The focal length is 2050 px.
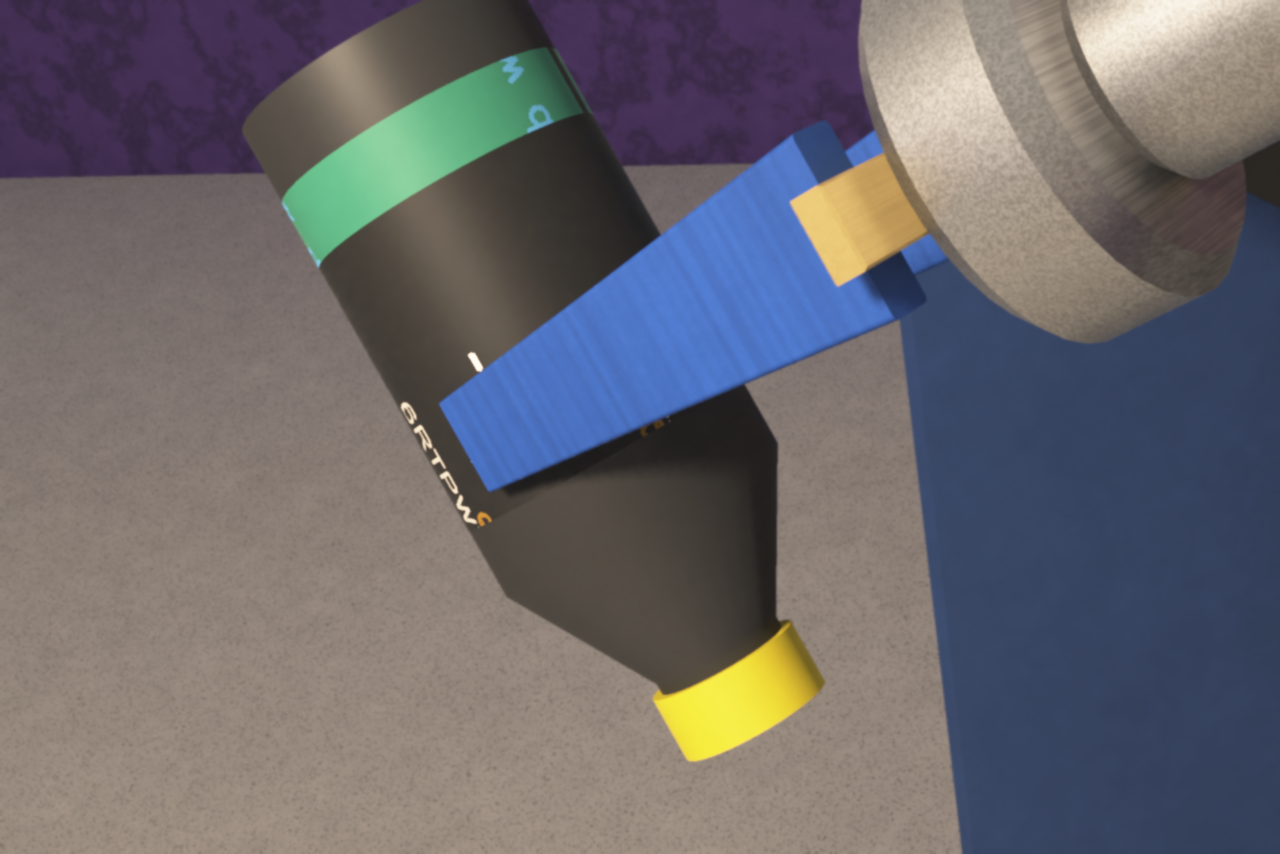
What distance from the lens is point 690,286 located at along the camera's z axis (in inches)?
12.41

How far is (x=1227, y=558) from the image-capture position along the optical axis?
1.31 m

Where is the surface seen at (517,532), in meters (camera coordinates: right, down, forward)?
(-0.022, 0.019, 0.364)

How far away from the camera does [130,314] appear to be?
3404 millimetres

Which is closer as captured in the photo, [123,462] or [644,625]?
[644,625]

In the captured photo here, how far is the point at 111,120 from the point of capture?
4074 mm

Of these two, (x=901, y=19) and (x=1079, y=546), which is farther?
(x=1079, y=546)

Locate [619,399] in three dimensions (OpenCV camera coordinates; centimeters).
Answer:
(-0.3, -0.4, 33.2)

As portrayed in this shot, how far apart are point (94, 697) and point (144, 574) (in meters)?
0.28

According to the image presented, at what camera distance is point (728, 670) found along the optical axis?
37.2 centimetres

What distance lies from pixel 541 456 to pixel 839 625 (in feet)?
6.14

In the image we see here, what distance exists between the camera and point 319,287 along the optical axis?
11.064 ft

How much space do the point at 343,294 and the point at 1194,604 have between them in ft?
3.41

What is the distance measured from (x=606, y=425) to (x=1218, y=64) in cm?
11.2

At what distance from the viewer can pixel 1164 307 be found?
0.30 meters

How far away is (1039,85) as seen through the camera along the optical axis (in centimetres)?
28.4

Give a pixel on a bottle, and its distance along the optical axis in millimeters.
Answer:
(459, 267), 356 millimeters

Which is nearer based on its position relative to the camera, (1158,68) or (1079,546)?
(1158,68)
